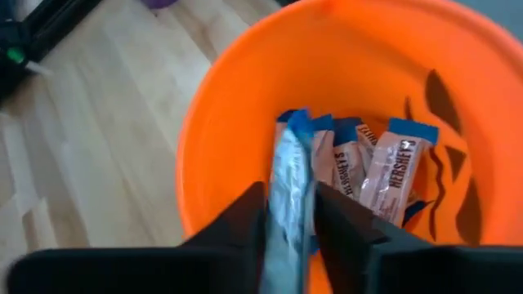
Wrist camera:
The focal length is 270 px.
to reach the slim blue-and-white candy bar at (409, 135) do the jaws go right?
Yes.

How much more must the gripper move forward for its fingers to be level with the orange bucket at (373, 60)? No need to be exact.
About 6 cm.

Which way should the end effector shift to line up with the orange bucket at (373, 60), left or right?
Right.

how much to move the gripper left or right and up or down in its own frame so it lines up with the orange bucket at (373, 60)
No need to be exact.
Right 5 cm, up 5 cm.

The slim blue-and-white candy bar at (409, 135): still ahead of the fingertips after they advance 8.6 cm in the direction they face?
No.

